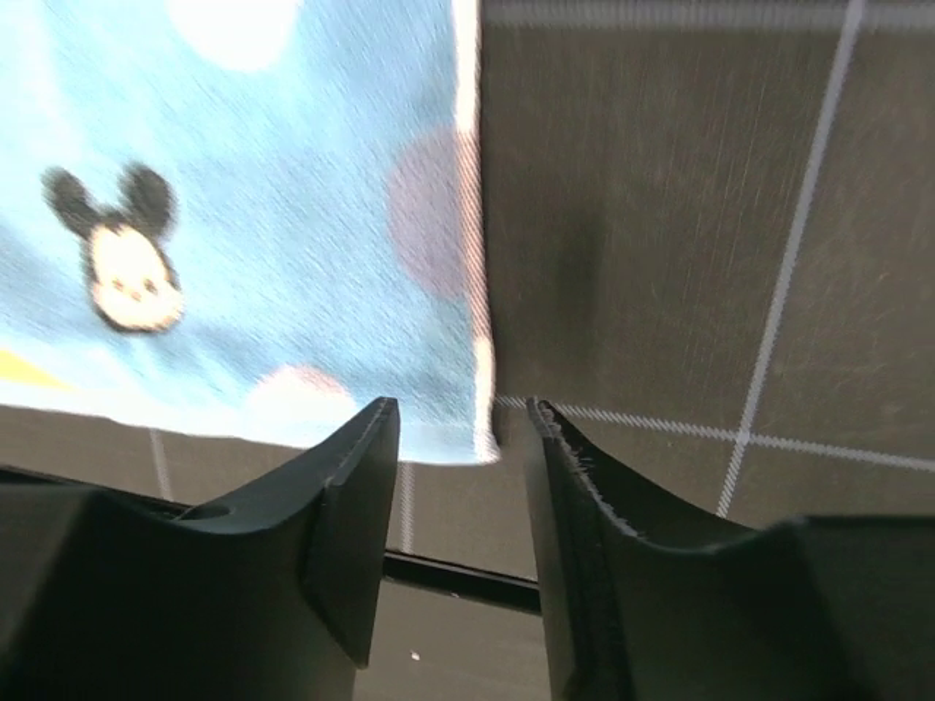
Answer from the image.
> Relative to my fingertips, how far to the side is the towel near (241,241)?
About 7.1 cm to the left.
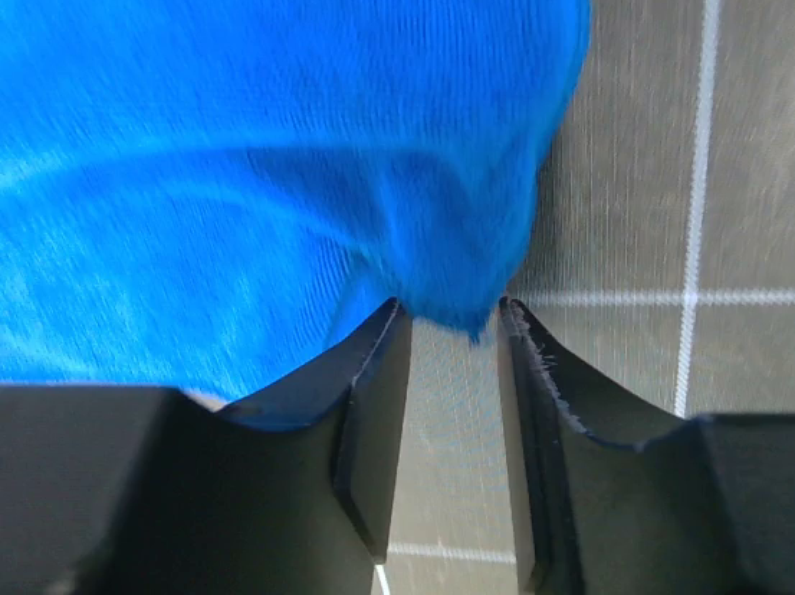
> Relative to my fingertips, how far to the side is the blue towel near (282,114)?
About 3.9 cm to the left.
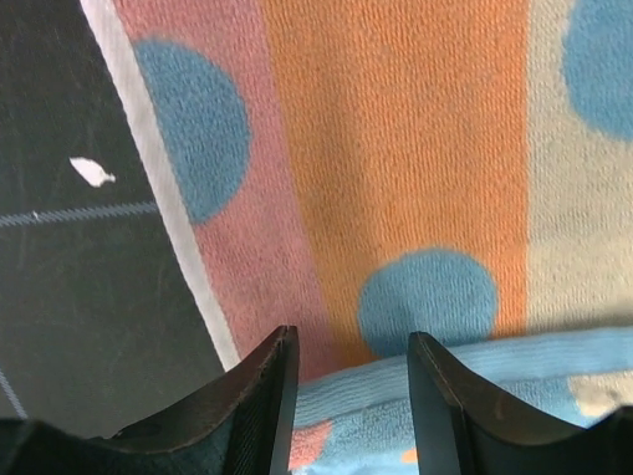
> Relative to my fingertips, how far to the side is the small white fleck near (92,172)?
About 7.3 cm to the left.
